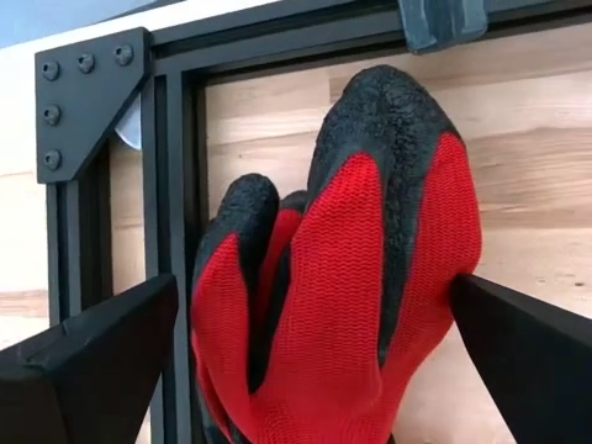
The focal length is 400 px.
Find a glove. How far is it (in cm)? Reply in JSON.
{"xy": [321, 313], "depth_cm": 8.9}
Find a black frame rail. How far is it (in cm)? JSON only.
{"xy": [285, 36], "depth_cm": 14.8}
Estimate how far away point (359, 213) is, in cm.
8.5
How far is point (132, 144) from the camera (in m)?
0.17
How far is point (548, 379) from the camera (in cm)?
7.3
